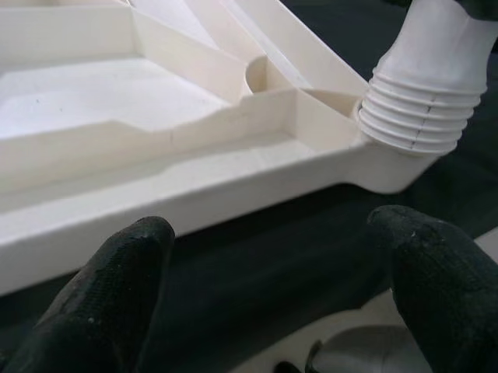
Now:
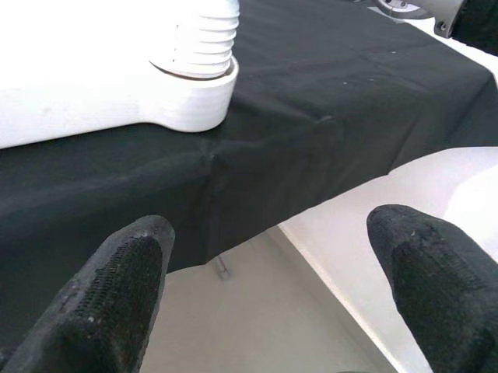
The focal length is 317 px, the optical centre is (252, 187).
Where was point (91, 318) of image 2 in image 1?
on the gripper
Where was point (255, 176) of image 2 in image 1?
hidden
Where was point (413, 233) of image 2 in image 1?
on the gripper
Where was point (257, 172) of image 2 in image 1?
hidden
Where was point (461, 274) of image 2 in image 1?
on the gripper
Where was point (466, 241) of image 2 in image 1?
on the gripper
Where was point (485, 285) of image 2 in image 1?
on the gripper
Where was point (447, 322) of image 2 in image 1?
on the gripper
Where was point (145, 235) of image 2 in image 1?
on the gripper
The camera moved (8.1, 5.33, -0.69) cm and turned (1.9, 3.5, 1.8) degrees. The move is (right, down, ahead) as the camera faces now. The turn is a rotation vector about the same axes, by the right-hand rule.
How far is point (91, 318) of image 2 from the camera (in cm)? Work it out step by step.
In image 1: it moves with the camera, so can't triangulate
Estimated depth ≈ 5.9 cm
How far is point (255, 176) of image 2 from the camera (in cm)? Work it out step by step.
In image 1: hidden, so can't triangulate
Estimated depth ≈ 23.9 cm
